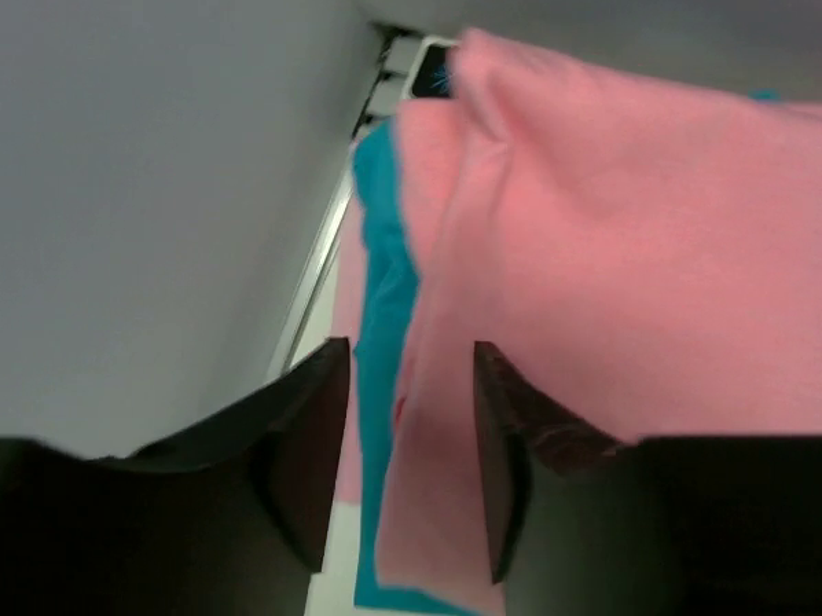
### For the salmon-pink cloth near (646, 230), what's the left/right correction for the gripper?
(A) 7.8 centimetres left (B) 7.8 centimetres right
(B) 7.8 centimetres right

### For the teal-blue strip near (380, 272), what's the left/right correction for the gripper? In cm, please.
1.5 centimetres left

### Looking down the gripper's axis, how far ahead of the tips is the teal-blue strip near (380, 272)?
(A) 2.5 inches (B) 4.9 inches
(A) 2.5 inches

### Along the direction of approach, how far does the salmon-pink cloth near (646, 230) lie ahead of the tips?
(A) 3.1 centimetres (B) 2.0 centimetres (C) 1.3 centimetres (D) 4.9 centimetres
(D) 4.9 centimetres

